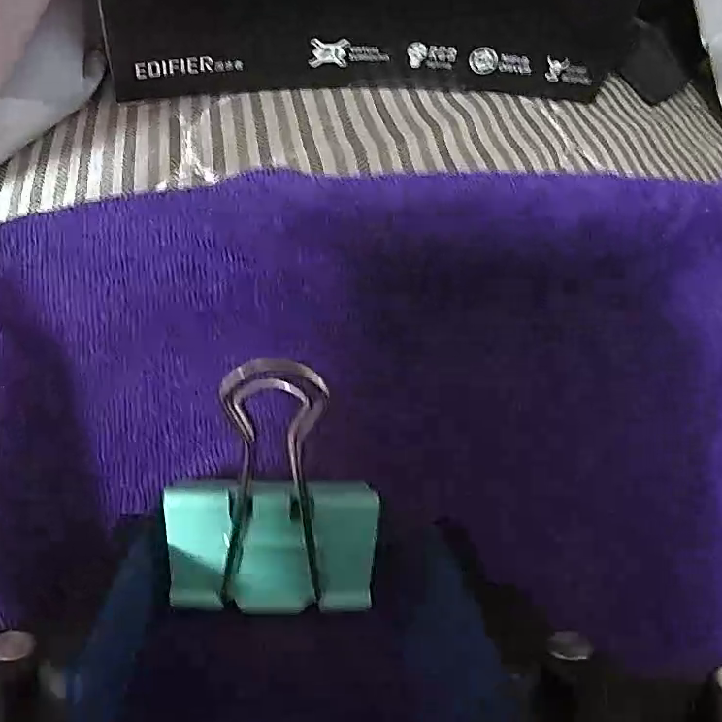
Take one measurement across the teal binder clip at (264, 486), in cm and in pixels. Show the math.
Real size ≈ 3.8 cm
Edge pixels: (171, 486), (368, 486)
Size in the image = 368 - 171 = 197 px
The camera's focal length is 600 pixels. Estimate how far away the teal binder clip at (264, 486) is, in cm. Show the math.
Depth = focal length · real size / size in the image = 600 · 3.8 / 197 = 11.6 cm
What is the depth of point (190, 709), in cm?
10.8
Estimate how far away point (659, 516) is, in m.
0.131
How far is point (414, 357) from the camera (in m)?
0.147
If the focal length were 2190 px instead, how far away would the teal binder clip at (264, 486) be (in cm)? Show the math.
Depth = focal length · real size / size in the image = 2190 · 3.8 / 197 = 42.2 cm
